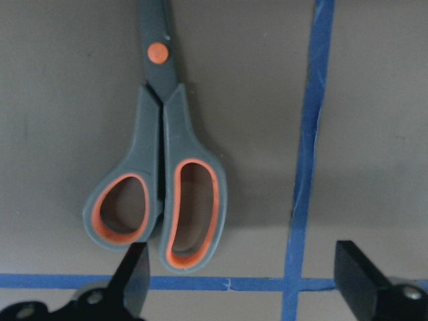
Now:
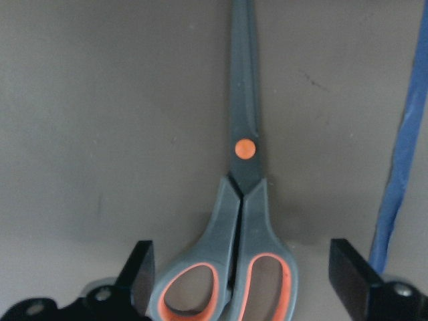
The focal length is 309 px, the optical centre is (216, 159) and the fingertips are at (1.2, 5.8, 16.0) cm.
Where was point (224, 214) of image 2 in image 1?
[145, 123]
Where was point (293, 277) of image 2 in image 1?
[221, 182]
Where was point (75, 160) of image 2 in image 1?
out of view
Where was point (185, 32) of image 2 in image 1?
out of view
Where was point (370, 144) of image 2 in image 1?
[286, 43]
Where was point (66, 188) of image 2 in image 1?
out of view
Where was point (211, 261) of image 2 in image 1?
[138, 171]
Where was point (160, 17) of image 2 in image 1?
out of view
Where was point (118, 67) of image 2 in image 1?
out of view
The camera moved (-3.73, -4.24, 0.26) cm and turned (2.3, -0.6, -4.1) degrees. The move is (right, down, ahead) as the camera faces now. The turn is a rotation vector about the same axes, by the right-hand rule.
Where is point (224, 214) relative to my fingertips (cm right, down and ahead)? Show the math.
Match in image 1: (145, 123)
Lens distortion: small
Corrected for the turn = (145, 123) rotated by (-2.3, 0.6, 4.1) degrees = (151, 131)
Shift in y = 131 - 214 = -83 px
Pixels from centre = 131 - 159 = -28 px
Depth = (focal length * move down - pixels from centre * move ahead) / shift = (309 * (-4.24) - (-28) * 0.26) / (-83) = (-1310.16 - (-7.28)) / (-83) = -1302.88 / (-83) = 15.7 cm
Right of the camera = (x - centre x) * depth / focal length = (224 - 216) * 15.7 / 309 = 0.4 cm
Down from the camera = (y - centre y) * depth / focal length = (214 - 159) * 15.7 / 309 = 2.8 cm
Offset = (right, down, depth) - fingertips = (0.4, 2.8, 15.7) - (1.2, 5.8, 16.0) = (-0.8, -3.0, -0.3) cm
Between the fingers? no
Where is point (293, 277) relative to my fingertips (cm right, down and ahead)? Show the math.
Match in image 1: (221, 182)
Lens distortion: small
Corrected for the turn = (221, 182) rotated by (-2.3, 0.6, 4.1) degrees = (222, 195)
Shift in y = 195 - 277 = -82 px
Pixels from centre = 195 - 159 = 36 px
Depth = (focal length * move down - pixels from centre * move ahead) / shift = (309 * (-4.24) - 36 * 0.26) / (-82) = (-1310.16 - 9.36) / (-82) = -1319.52 / (-82) = 16.1 cm
Right of the camera = (x - centre x) * depth / focal length = (293 - 216) * 16.1 / 309 = 4.0 cm
Down from the camera = (y - centre y) * depth / focal length = (277 - 159) * 16.1 / 309 = 6.1 cm
Offset = (right, down, depth) - fingertips = (4.0, 6.1, 16.1) - (1.2, 5.8, 16.0) = (2.8, 0.3, 0.1) cm
Between the fingers? maybe
